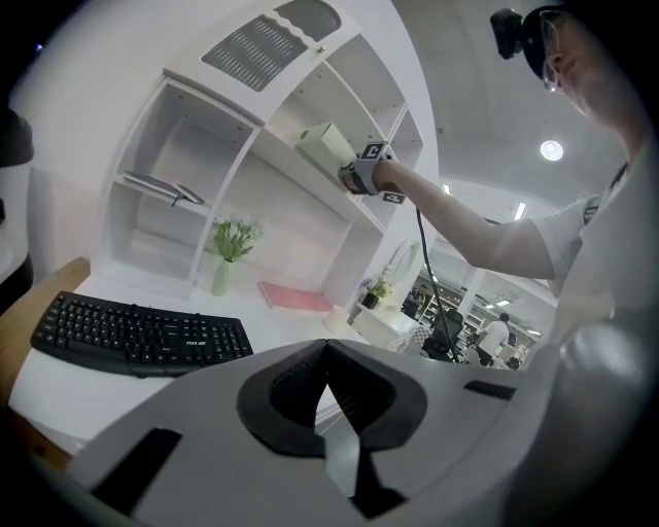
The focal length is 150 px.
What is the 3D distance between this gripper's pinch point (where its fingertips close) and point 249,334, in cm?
37.0

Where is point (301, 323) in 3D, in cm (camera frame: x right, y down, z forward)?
(-9.5, 22.4, 56.4)

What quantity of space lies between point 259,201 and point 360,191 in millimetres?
416

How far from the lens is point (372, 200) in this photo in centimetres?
85.6

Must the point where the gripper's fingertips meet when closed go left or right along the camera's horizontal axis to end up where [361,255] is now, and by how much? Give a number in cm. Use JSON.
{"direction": "right", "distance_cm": 18.7}

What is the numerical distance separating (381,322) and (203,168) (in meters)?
1.404

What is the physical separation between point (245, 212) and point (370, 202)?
0.674 m

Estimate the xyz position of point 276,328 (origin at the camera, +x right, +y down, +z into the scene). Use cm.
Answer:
(-15.8, 20.4, 46.1)

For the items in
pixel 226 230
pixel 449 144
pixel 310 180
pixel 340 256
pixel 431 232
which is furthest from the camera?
pixel 449 144

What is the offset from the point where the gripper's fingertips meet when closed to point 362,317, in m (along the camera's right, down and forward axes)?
(0.310, 0.405, 1.177)

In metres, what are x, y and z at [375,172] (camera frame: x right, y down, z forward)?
(0.101, -0.190, 0.285)

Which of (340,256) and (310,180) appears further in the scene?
(340,256)

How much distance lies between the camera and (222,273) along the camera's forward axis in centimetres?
43.1

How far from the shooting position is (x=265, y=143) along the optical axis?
0.373 meters

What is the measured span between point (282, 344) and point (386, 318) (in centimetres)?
109.7

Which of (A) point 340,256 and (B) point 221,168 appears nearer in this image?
(B) point 221,168

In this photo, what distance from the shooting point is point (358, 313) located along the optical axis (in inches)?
52.93

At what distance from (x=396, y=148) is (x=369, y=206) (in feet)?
1.522

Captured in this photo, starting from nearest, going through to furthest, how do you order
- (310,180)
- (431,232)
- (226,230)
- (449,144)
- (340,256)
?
(226,230) < (310,180) < (340,256) < (431,232) < (449,144)

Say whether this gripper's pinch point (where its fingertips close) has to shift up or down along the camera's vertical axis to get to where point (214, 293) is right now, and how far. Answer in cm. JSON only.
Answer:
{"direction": "down", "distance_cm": 4.2}

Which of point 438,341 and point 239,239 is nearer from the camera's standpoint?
point 239,239

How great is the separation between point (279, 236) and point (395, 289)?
1613 mm

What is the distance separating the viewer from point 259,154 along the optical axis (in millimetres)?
477

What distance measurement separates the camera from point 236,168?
303 mm

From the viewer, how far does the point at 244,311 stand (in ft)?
1.500

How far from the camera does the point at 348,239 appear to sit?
0.924 meters

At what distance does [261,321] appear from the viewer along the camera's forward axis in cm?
45.5
